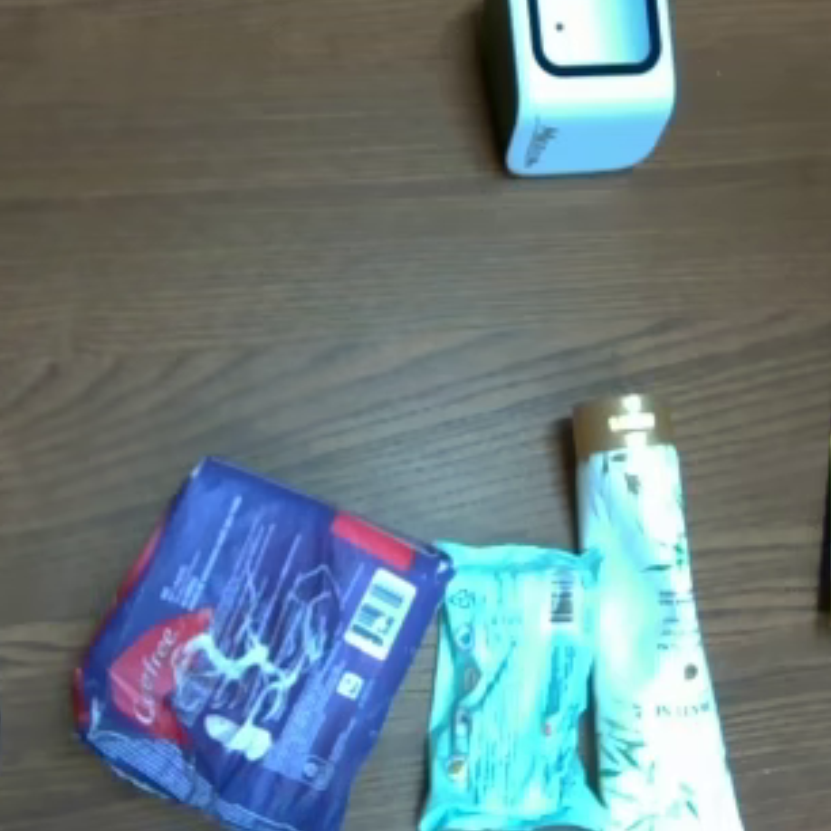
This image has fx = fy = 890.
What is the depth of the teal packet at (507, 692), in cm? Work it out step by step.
Actual size ≈ 6.9 cm
Edges: (435, 692), (587, 692)
Apparent size = 587 − 435 = 152 px
Depth = focal length × actual size / apparent size = 890 × 6.9 / 152 = 40.4 cm
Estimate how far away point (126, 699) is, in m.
0.34
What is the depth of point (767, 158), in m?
0.54
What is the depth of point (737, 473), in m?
0.47
